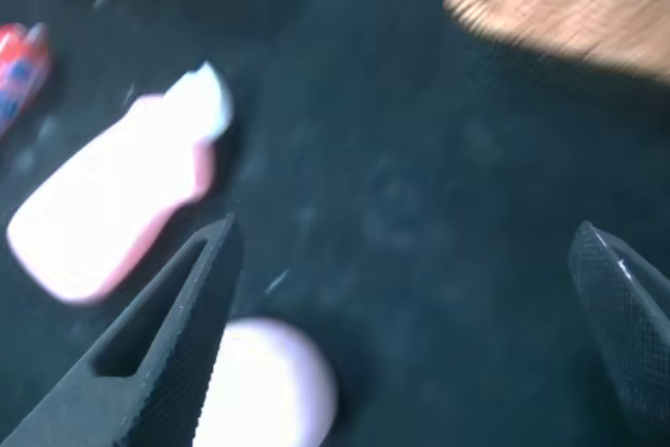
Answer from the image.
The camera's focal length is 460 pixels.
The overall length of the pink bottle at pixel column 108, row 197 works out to 124mm.
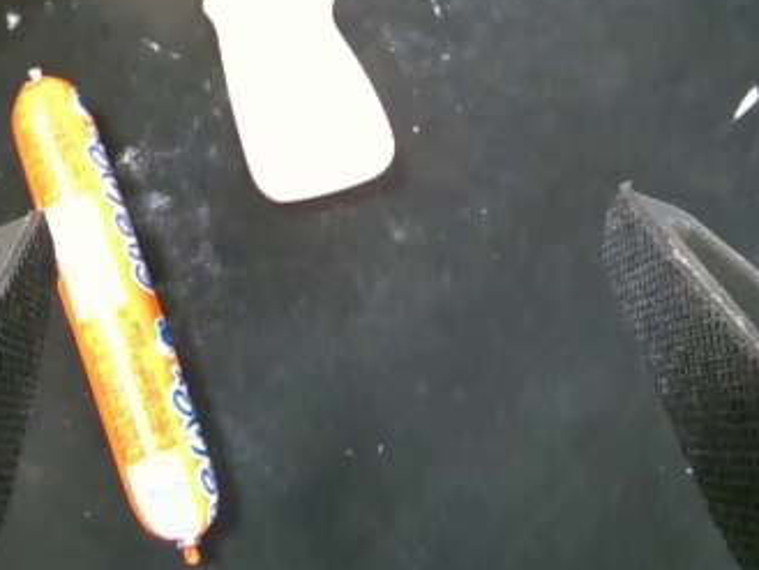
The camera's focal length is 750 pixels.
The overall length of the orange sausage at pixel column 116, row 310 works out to 175mm.
